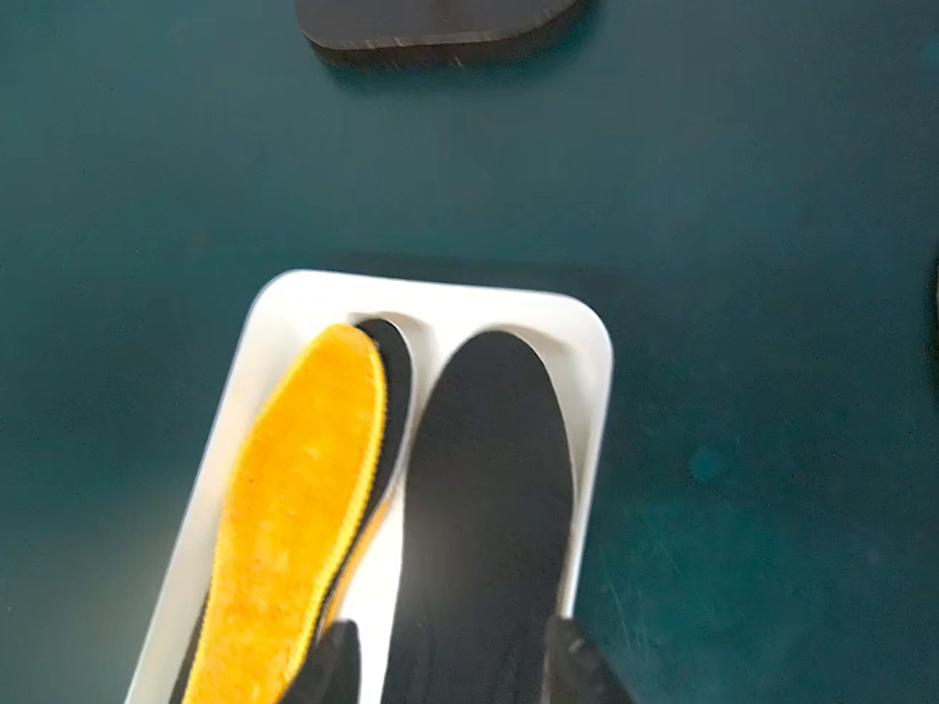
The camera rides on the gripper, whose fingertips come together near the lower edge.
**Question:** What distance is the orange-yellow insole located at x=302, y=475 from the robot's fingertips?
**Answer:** Roughly 170 millimeters.

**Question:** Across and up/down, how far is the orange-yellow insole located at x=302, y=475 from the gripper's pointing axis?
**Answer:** 72 millimeters left / 64 millimeters down.

